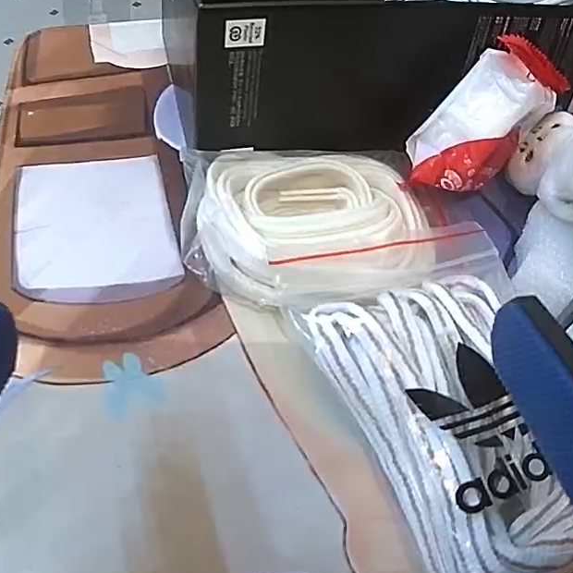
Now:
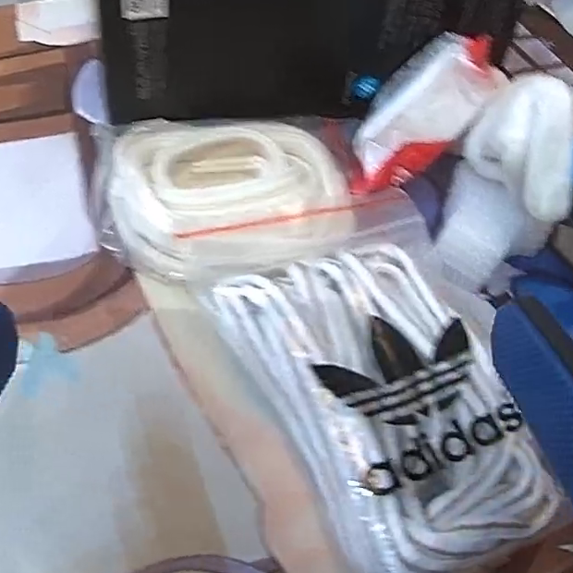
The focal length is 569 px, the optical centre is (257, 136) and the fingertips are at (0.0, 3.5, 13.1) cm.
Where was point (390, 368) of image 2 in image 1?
[476, 393]
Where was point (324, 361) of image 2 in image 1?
[416, 386]
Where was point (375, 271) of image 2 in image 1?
[460, 301]
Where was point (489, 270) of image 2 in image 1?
[561, 307]
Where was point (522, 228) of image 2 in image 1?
out of view
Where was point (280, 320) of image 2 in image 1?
[373, 347]
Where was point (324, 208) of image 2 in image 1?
[407, 240]
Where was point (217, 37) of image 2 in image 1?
[306, 70]
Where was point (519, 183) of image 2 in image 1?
out of view
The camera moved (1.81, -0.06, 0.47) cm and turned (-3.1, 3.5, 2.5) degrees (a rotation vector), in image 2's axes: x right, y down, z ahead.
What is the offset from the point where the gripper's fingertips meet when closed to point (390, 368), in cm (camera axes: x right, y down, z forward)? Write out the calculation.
In image 1: (476, 393)
Lens distortion: too large to triangulate
Estimated depth ≈ 12.7 cm
Right of the camera ≈ 3.2 cm
Down from the camera ≈ 5.6 cm
From the fingertips = (right, down, depth) - fingertips = (3.2, 5.6, 12.7) - (0.0, 3.5, 13.1) = (3.2, 2.1, -0.4) cm
Would closing now pinch that exact spot? no
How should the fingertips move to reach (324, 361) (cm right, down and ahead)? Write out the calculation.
In image 1: (416, 386)
Lens distortion: too large to triangulate
Estimated depth ≈ 12.6 cm
Right of the camera ≈ 1.6 cm
Down from the camera ≈ 5.3 cm
From the fingertips = (right, down, depth) - fingertips = (1.6, 5.3, 12.6) - (0.0, 3.5, 13.1) = (1.6, 1.8, -0.5) cm
Would closing now pinch that exact spot? maybe
